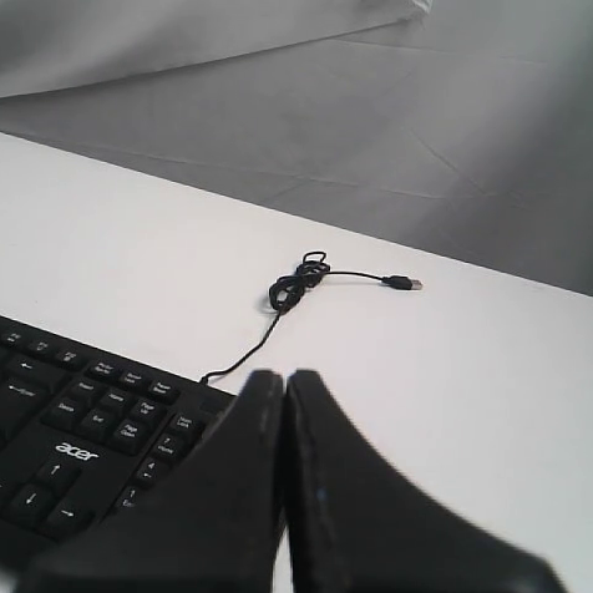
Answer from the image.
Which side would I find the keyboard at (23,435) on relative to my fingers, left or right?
Left.
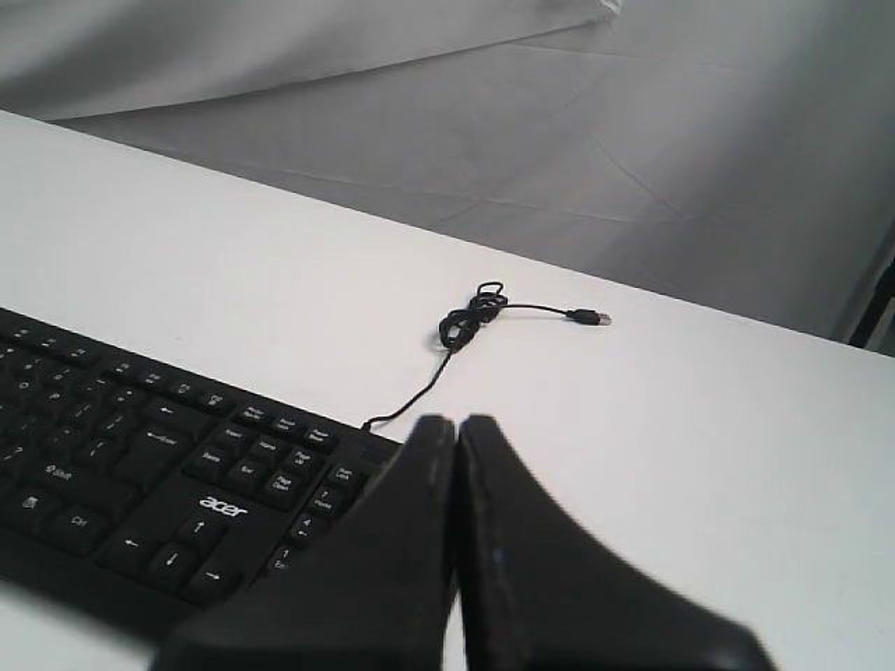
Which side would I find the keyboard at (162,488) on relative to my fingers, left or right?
Left.
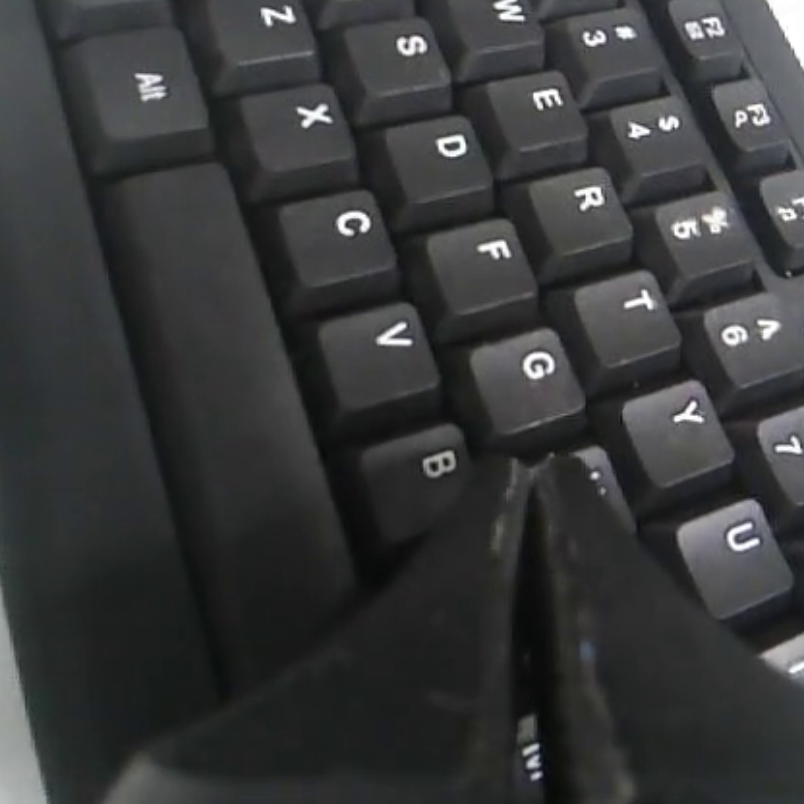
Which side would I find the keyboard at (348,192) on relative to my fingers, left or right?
Left.
